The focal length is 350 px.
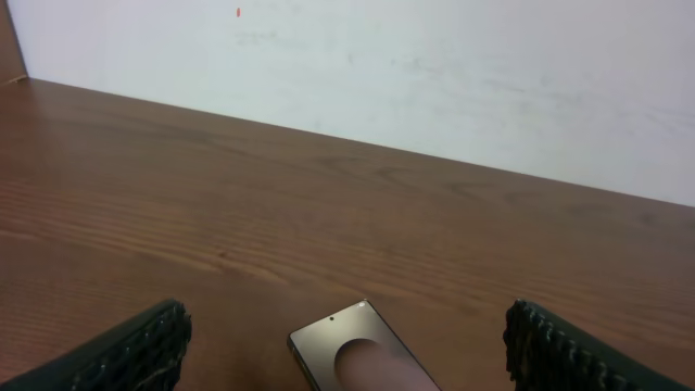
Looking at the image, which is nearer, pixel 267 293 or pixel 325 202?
pixel 267 293

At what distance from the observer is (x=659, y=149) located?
0.607 metres

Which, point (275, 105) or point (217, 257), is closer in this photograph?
point (217, 257)

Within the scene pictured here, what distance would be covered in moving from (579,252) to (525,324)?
43.8 cm

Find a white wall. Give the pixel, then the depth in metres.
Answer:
(436,75), 0.556 metres

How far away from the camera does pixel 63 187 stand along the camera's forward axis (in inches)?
14.55

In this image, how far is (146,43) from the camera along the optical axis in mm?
548

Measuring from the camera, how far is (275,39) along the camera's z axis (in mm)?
538

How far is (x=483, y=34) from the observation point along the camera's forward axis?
1.715ft

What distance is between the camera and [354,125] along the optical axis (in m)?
0.604

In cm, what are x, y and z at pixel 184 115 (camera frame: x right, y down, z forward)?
(-27.2, -13.1, 57.3)

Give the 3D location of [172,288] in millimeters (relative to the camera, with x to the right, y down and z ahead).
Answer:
(-147, 76, 289)

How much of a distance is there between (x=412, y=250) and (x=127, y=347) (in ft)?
1.108

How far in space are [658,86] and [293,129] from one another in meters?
0.592

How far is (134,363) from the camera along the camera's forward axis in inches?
3.04

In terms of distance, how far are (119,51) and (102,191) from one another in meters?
0.305

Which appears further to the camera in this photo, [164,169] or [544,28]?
[544,28]

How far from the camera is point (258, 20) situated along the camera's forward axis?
0.525m
